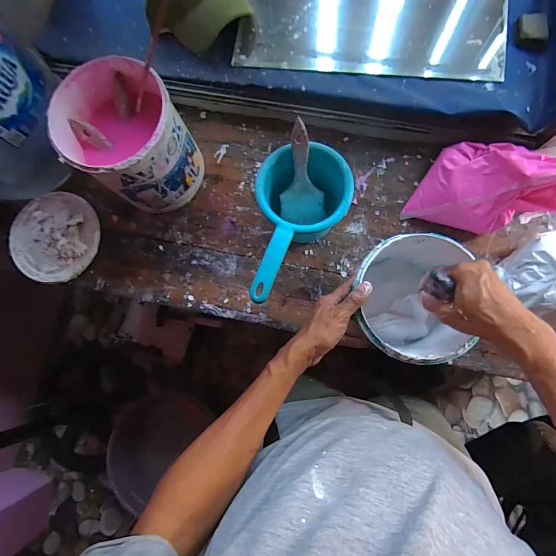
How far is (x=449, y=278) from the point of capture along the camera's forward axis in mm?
355

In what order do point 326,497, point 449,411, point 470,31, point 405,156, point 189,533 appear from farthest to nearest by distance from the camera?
point 449,411
point 470,31
point 405,156
point 189,533
point 326,497

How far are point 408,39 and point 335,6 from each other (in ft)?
0.82

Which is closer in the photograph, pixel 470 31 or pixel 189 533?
pixel 189 533

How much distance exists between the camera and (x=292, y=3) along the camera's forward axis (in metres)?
0.65

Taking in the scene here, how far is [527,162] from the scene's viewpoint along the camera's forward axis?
49.8 cm

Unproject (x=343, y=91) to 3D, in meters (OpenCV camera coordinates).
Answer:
(0.119, -0.338, 0.591)

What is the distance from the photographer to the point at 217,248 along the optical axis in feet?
2.07

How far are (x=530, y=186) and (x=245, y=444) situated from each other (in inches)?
21.05

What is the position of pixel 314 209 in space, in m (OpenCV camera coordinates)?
(0.065, -0.123, 0.588)

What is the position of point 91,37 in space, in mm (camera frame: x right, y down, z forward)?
(-402, -519, 706)

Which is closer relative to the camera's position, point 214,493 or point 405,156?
point 214,493

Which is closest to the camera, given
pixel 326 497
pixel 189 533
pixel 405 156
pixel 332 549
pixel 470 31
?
pixel 332 549

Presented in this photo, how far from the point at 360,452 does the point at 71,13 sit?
3.273 feet

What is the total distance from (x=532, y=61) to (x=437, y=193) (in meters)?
0.31

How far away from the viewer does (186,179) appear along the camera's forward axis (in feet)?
1.99

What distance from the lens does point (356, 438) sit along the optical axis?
0.31 meters

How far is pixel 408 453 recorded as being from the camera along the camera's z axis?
0.30m

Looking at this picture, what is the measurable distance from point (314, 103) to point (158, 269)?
431mm

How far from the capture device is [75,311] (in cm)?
154.2

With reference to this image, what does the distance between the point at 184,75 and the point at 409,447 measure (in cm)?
72.3

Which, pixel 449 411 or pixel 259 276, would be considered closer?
pixel 259 276

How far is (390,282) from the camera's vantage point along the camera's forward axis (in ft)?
1.87
